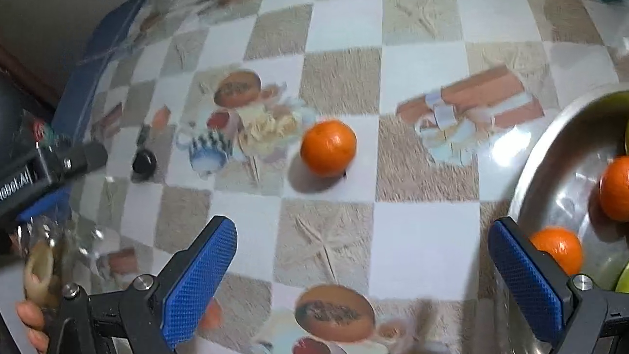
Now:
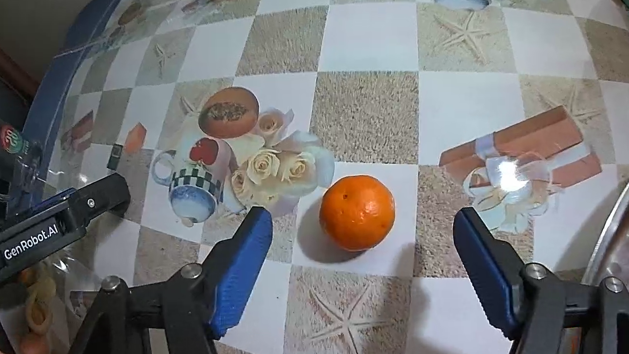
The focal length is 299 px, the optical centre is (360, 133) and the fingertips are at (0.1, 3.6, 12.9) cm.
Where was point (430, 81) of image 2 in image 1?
[391, 52]
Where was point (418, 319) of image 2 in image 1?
[380, 238]
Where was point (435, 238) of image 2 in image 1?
[392, 169]
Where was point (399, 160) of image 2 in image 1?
[364, 112]
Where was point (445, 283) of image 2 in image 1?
[402, 206]
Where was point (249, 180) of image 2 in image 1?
[252, 137]
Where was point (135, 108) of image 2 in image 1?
[160, 95]
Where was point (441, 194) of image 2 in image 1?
[396, 135]
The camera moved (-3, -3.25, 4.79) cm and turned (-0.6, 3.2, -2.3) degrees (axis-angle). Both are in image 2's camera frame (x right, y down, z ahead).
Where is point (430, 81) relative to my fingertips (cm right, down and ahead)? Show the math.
In image 1: (391, 52)
Lens distortion: small
With the camera's turn undone = (391, 52) rotated by (0.6, -3.2, 2.3) degrees = (378, 50)
Disparity in x = 378 - 430 = -52 px
Pixels from centre = 378 - 360 = 18 px
Depth = (focal length * move right - pixels from centre * move ahead) / disparity = (299 * (-3) - 18 * 4.79) / (-52) = (-897 - 86.22) / (-52) = -983.22 / (-52) = 18.9 cm
Right of the camera: about 4.6 cm
Down from the camera: about -3.4 cm
Offset = (right, down, depth) - fingertips = (4.6, -3.4, 18.9) - (0.1, 3.6, 12.9) = (4.5, -7.0, 6.0) cm
If I closed now, would that point be between the fingertips? no
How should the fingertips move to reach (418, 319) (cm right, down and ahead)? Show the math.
In image 1: (380, 238)
Lens distortion: too large to triangulate
Depth by eye: about 13.0 cm
Right of the camera: about 3.0 cm
Down from the camera: about 9.5 cm
Offset = (right, down, depth) - fingertips = (3.0, 9.5, 13.0) - (0.1, 3.6, 12.9) = (2.9, 5.9, 0.1) cm
If I closed now, would that point be between the fingertips? no
